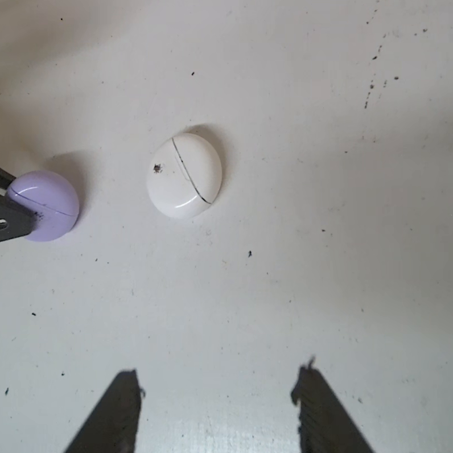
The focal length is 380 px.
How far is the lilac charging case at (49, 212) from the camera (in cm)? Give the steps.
Actual size ≈ 4.7 cm
Endpoints: (31, 172), (61, 236)
Size in pixels = √((61 - 31)² + (236 - 172)²) = 71 px
Depth = focal length × actual size / size in pixels = 380 × 4.7 / 71 = 25.2 cm
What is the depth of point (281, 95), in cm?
23.3
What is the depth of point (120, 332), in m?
0.25
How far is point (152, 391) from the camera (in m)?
0.23
